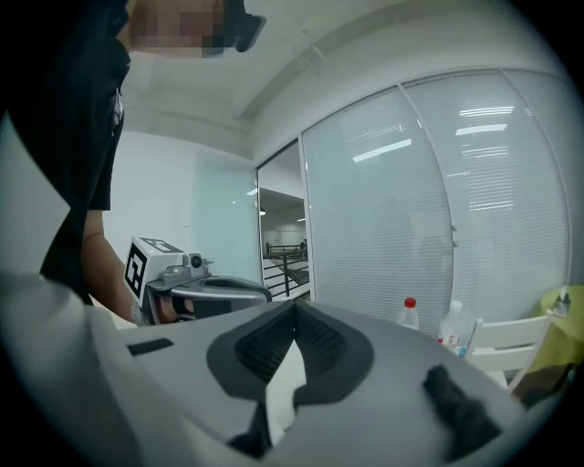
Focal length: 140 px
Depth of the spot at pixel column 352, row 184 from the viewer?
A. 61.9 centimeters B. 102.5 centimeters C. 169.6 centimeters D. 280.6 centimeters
B. 102.5 centimeters
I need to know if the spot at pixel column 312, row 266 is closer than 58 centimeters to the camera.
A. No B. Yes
A. No
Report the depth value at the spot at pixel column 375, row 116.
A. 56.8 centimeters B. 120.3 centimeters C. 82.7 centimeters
C. 82.7 centimeters
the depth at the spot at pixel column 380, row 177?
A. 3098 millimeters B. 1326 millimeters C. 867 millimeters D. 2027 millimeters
C. 867 millimeters
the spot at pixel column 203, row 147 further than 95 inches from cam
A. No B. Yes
A. No
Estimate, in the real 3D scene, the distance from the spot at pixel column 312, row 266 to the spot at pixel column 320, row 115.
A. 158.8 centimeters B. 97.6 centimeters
A. 158.8 centimeters
